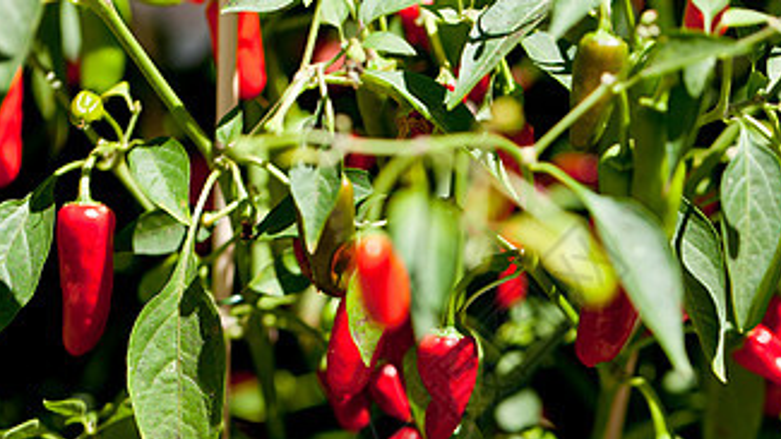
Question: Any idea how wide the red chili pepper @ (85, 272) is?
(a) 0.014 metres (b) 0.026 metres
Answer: (a)

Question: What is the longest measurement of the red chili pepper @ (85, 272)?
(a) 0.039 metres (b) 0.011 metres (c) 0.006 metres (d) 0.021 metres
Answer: (a)

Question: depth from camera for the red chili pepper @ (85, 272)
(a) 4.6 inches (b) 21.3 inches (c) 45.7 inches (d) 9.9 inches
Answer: (b)

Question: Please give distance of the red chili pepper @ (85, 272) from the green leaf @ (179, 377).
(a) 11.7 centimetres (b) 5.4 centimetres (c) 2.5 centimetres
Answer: (b)

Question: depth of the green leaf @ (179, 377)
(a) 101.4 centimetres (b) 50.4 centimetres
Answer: (b)

